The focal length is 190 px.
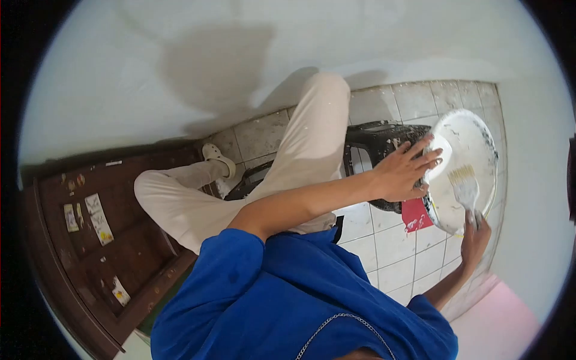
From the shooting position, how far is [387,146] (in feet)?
1.64

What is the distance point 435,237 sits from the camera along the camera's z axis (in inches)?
41.37

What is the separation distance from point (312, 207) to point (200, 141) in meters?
0.89

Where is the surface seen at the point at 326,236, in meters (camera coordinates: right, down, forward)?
(0.064, 0.142, 0.430)

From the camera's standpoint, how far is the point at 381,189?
29.9 centimetres

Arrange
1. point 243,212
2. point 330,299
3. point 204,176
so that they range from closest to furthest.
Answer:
point 330,299, point 243,212, point 204,176

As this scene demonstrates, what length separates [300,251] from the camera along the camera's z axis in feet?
1.10

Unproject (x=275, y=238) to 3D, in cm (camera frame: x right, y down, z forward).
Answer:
(-5.1, 12.1, 35.5)

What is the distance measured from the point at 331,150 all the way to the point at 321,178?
0.06m

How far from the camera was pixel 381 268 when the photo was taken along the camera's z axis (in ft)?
3.59

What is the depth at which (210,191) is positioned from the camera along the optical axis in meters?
0.94

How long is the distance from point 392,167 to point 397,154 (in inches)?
1.42

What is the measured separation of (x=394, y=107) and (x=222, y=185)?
1115 mm

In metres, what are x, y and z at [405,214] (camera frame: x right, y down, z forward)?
(0.334, 0.115, 0.515)

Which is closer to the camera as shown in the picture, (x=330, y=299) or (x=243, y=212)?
(x=330, y=299)

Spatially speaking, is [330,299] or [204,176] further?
[204,176]

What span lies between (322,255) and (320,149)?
21.2 centimetres

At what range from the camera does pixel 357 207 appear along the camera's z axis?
3.378 ft

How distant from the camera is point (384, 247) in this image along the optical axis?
106.1 centimetres

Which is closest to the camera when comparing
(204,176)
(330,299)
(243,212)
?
(330,299)

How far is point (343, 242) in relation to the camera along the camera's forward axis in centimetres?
108.1

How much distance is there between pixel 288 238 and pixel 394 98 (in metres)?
0.96
